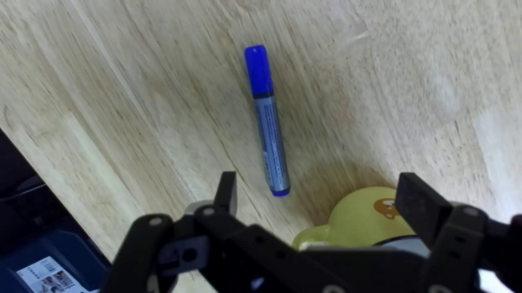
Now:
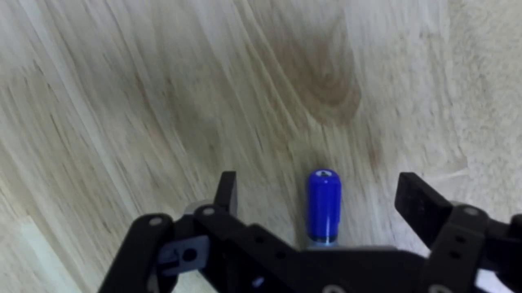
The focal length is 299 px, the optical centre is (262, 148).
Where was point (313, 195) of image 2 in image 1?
[249, 63]
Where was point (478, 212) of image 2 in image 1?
on the gripper
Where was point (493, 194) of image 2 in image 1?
[395, 50]
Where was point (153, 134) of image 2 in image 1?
[137, 39]
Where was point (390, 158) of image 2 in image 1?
[306, 32]
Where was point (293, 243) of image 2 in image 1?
[249, 112]
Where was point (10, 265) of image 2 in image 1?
[65, 151]
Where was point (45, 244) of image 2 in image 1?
[83, 132]
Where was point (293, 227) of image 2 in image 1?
[246, 98]
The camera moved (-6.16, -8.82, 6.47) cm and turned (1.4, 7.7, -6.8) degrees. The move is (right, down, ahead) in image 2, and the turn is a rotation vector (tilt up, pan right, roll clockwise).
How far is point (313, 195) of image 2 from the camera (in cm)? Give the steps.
Match in image 1: (249, 63)
Lens distortion: small
Without the rotation = (249, 63) rotated by (-1.4, -7.7, 6.8) degrees = (218, 66)
Parallax in y = 66 − 195 = -129 px
Pixels from centre = 66 − 148 = -82 px
Depth = (focal length × move down − pixels from centre × move ahead) / parallax = (299 × (-8.82) − (-82) × 6.47) / (-129) = (-2637.18 − (-530.54)) / (-129) = -2106.64 / (-129) = 16.3 cm
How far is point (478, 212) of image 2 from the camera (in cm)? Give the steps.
Match in image 1: it moves with the camera, so can't triangulate
Estimated depth ≈ 11.4 cm
